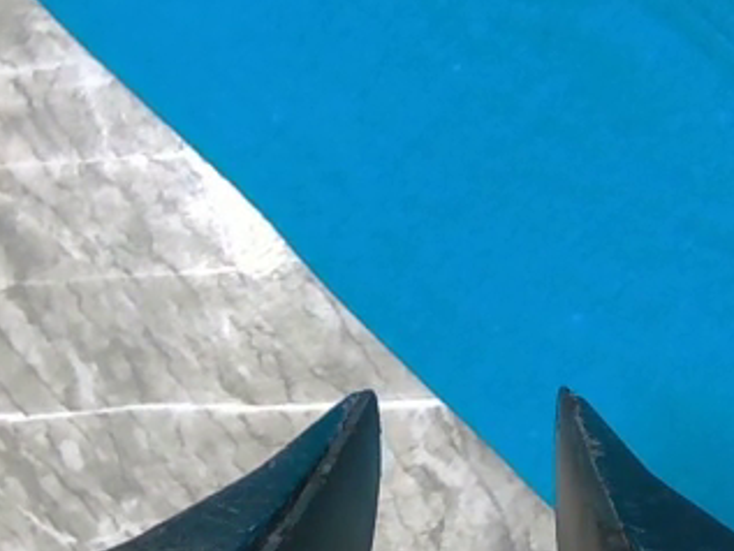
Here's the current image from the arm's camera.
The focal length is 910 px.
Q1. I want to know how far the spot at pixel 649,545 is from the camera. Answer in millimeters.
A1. 82

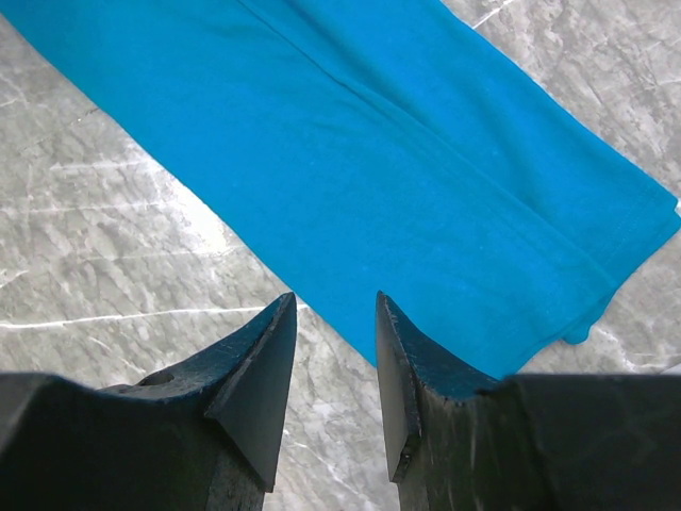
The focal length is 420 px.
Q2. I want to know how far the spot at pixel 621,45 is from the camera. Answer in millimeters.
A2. 262

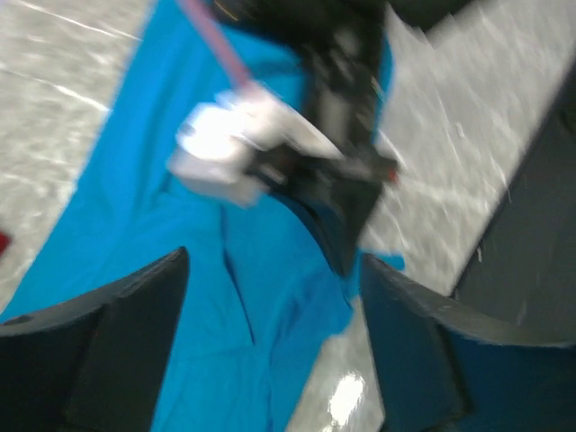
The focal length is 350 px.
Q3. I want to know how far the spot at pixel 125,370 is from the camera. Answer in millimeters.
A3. 95

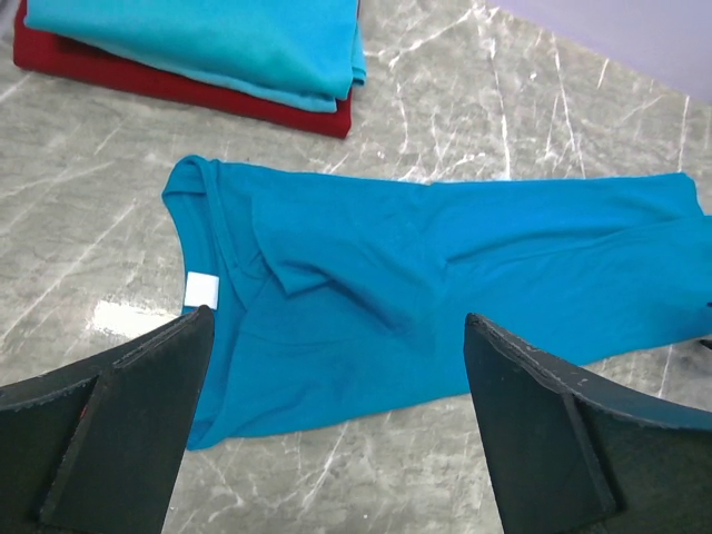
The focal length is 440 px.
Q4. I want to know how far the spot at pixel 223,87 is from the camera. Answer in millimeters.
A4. 358

